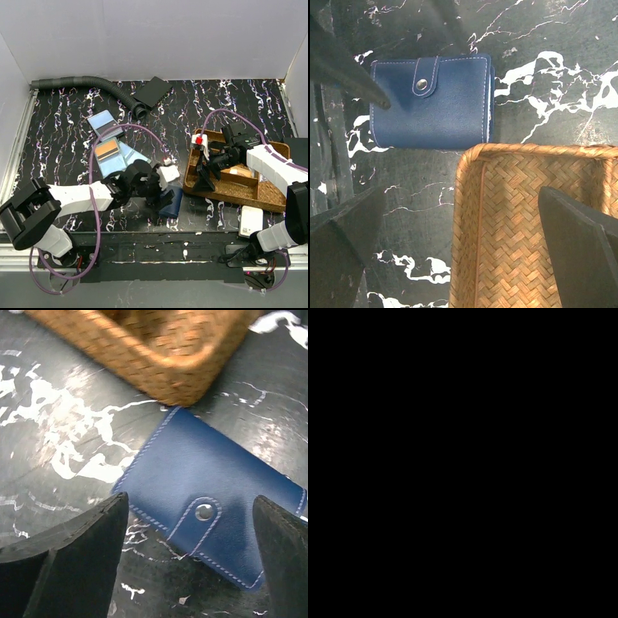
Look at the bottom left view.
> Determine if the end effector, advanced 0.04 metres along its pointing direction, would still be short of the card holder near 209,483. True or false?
False.
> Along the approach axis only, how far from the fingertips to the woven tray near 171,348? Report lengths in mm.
113 millimetres.
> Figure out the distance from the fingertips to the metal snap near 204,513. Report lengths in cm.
1.9 centimetres.
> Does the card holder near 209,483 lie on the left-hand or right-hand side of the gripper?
Right.
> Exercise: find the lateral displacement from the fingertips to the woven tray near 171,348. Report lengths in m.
Left by 0.014 metres.
